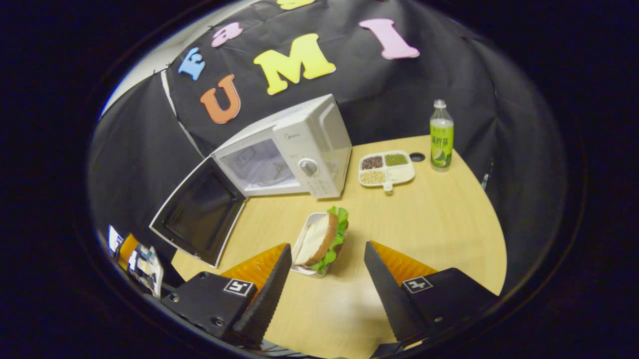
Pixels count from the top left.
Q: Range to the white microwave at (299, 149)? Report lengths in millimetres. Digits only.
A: 337
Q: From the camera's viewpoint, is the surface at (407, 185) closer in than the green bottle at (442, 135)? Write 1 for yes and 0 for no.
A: 0
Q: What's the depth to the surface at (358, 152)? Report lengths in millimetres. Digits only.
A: 595
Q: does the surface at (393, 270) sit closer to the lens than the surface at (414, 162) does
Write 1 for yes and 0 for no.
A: 1
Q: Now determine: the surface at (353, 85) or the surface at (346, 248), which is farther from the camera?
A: surface at (353, 85)
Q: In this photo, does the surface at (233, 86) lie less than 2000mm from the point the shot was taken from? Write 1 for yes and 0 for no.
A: 1
